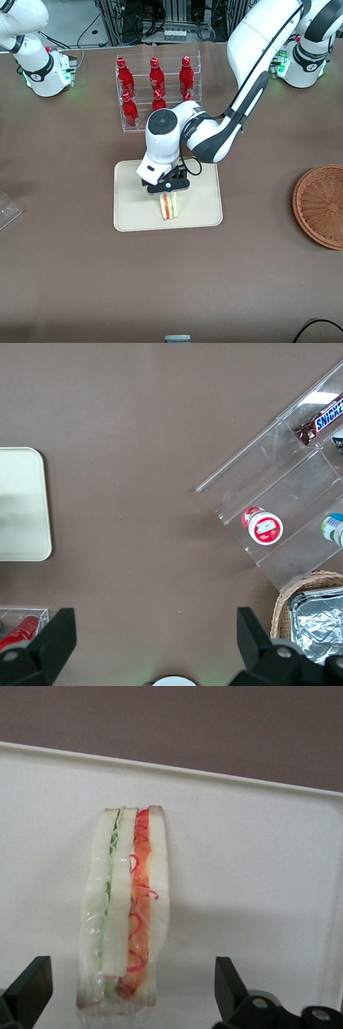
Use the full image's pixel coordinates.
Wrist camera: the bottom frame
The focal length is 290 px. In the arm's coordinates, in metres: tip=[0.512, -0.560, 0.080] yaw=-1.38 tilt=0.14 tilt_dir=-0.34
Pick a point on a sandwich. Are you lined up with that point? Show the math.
Sandwich: at (123, 909)
Where the gripper would land: (135, 961)
Offset right in the image ~ -0.006 m
Offset up in the image ~ 0.031 m
Image right, in the arm's axes = (cos(yaw), sin(yaw)) = (cos(-1.38), sin(-1.38)) = (0.190, -0.982)
Image up, in the arm's axes = (-sin(yaw), cos(yaw)) = (0.982, 0.190)
Move = offset right * image right + offset up * image up = -0.006 * (0.190, -0.982) + 0.031 * (0.982, 0.190) = (0.029, 0.012) m
Target = tip + move = (0.512, -0.560) + (0.029, 0.012) = (0.541, -0.548) m
Distance to move = sqrt(0.029**2 + 0.012**2) = 0.031 m
Lined up (within 0.02 m)? 0.031 >= 0.02, so no
